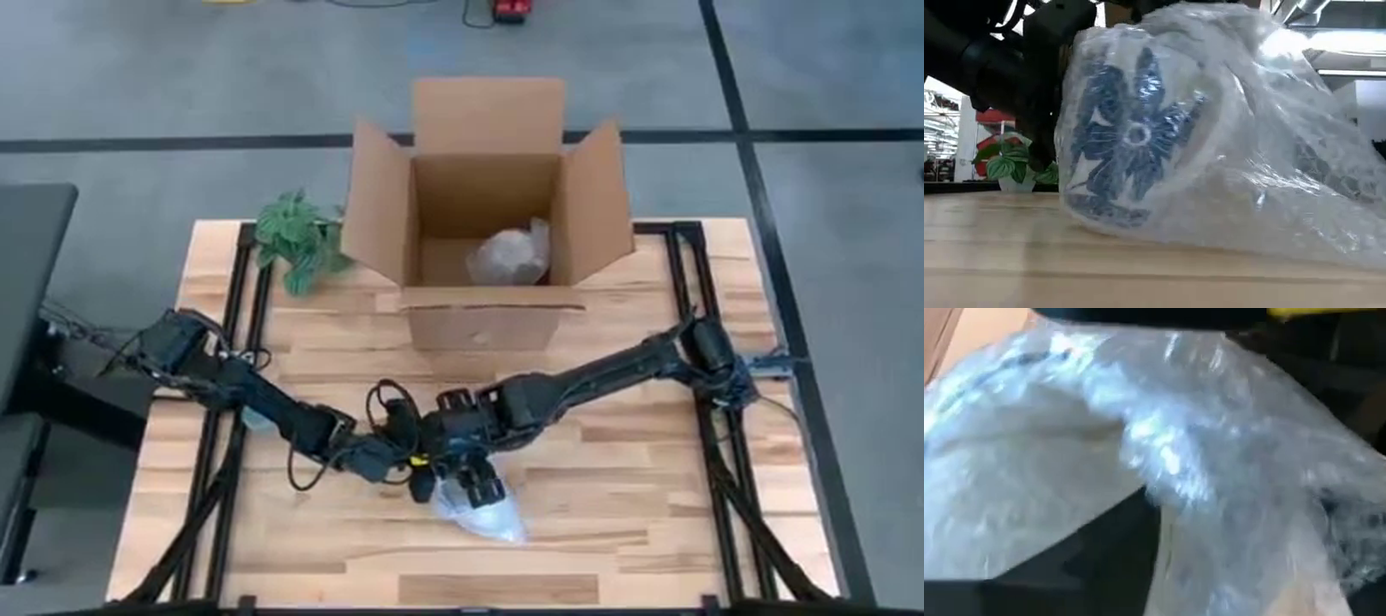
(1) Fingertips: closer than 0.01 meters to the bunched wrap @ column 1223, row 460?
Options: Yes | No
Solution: No
